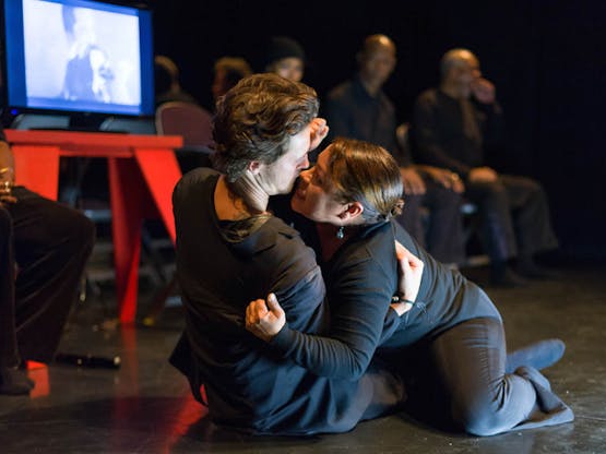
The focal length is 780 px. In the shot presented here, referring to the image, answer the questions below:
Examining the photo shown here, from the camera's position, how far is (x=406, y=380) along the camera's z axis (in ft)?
6.60

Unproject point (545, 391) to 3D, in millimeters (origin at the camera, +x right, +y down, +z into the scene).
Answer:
(605, 410, 1944)

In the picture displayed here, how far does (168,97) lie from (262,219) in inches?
106

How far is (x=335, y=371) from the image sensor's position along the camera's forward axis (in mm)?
1614

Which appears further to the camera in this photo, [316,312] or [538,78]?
[538,78]

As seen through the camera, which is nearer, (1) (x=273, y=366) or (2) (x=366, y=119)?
(1) (x=273, y=366)

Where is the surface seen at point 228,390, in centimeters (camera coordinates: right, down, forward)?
(-17, 37, 177)

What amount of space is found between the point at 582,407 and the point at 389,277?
72cm

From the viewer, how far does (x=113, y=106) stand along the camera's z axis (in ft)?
8.91

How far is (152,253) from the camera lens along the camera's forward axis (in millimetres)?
3783

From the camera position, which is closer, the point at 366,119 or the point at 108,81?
the point at 108,81

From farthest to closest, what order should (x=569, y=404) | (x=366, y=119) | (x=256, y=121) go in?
(x=366, y=119)
(x=569, y=404)
(x=256, y=121)

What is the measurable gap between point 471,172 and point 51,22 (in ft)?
8.32

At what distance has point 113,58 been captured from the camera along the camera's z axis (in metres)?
2.69

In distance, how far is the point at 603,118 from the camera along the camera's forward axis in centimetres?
524

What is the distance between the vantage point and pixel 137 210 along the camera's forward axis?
311cm

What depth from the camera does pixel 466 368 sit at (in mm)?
1851

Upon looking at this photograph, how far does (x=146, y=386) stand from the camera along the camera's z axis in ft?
7.35

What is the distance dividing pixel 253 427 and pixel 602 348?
1429 millimetres

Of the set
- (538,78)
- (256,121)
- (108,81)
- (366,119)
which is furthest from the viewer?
(538,78)

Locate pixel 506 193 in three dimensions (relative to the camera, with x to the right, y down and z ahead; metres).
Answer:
(1.12, -0.18, 4.28)

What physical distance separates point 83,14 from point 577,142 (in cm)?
380

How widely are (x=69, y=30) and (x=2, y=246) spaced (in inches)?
32.0
